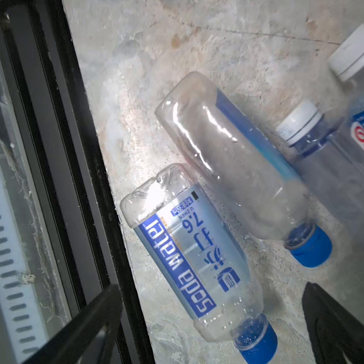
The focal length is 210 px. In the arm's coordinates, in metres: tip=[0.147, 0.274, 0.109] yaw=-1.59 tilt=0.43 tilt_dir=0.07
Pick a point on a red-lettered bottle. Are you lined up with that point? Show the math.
Red-lettered bottle: pixel (352, 176)
Spot straight below the gripper: (210, 255)
Gap right in the picture: about 0.100 m
Gap up in the picture: about 0.050 m
Picture right, in the arm's axes = (cos(yaw), sin(yaw)) = (cos(-1.59), sin(-1.59)) = (-0.019, -1.000)
Picture up, in the arm's axes = (-sin(yaw), cos(yaw)) = (1.000, -0.019)
Move = gap right * picture right + gap up * picture up = 0.100 * (-0.019, -1.000) + 0.050 * (1.000, -0.019) = (0.048, -0.101) m
Target = tip + move = (0.147, 0.274) + (0.048, -0.101) = (0.195, 0.173) m
Distance to move = sqrt(0.048^2 + (-0.101)^2) = 0.112 m
Lined up (within 0.02 m)? 0.112 >= 0.02, so no
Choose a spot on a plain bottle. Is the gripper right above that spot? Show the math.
Plain bottle: pixel (233, 164)
Spot straight below the gripper: (210, 255)
Gap right in the picture: about 0.015 m
Gap up in the picture: about 0.058 m
Picture right, in the arm's axes = (cos(yaw), sin(yaw)) = (cos(-1.59), sin(-1.59)) = (-0.019, -1.000)
Picture up, in the arm's axes = (-sin(yaw), cos(yaw)) = (1.000, -0.019)
Move = gap right * picture right + gap up * picture up = 0.015 * (-0.019, -1.000) + 0.058 * (1.000, -0.019) = (0.058, -0.016) m
Target = tip + move = (0.147, 0.274) + (0.058, -0.016) = (0.205, 0.258) m
Distance to move = sqrt(0.058^2 + (-0.016)^2) = 0.060 m
Lined up (within 0.02 m)? 0.060 >= 0.02, so no
